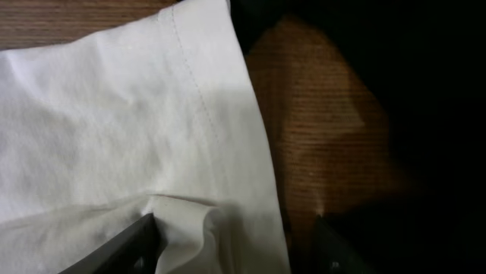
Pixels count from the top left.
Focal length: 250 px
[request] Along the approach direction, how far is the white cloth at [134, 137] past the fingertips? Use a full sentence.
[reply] Along the gripper's pointing direction, the white cloth at [134, 137] lies ahead of the fingertips by 17 millimeters.
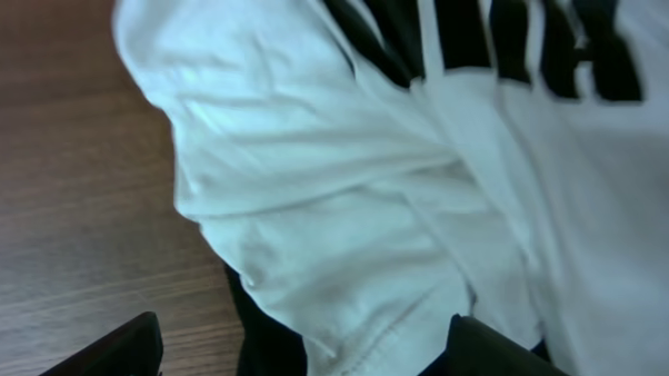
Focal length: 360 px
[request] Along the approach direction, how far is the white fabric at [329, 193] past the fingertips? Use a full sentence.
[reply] Along the gripper's pointing direction, the white fabric at [329, 193] lies ahead of the fingertips by 74 millimeters.
